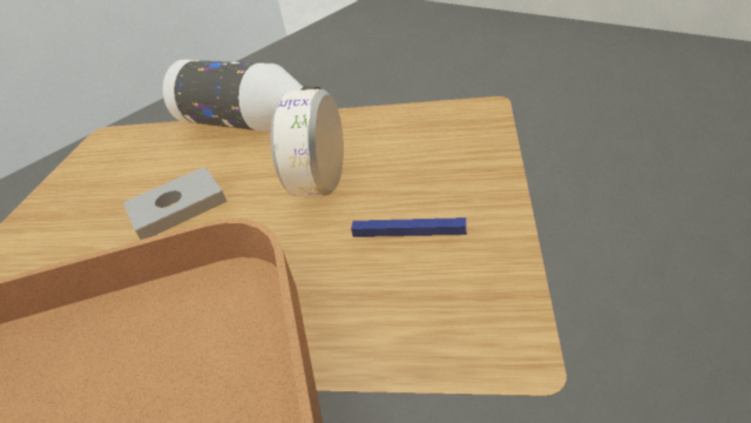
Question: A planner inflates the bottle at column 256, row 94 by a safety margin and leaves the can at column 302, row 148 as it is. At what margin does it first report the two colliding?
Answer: 1.3 inches

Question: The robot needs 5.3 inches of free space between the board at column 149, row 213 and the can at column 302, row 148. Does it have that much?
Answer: no

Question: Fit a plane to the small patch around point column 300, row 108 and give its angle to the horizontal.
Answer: 19°

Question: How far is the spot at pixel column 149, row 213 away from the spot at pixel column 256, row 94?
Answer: 5.8 inches

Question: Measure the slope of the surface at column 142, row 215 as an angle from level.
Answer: 0°

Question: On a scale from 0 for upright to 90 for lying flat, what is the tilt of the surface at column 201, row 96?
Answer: 24°

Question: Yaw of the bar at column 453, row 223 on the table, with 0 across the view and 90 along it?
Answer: 7°

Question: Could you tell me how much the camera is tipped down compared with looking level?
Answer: 39°

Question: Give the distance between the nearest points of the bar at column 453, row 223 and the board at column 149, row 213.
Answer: 5.0 inches

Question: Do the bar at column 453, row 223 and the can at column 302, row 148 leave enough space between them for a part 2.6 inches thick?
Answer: no

